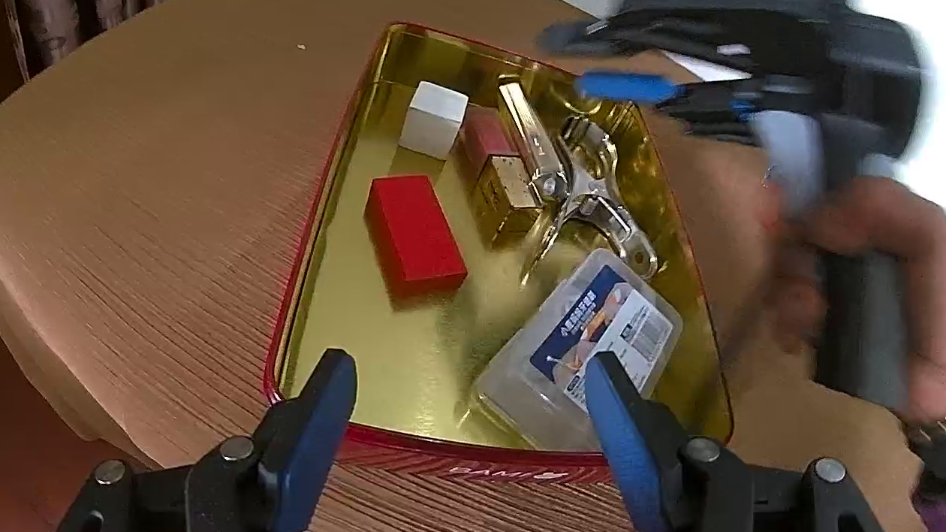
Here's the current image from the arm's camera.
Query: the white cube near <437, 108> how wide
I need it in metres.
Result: 0.031 metres.
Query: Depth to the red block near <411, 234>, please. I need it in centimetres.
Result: 22.3 centimetres.
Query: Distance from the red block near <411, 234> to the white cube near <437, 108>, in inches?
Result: 3.2 inches.
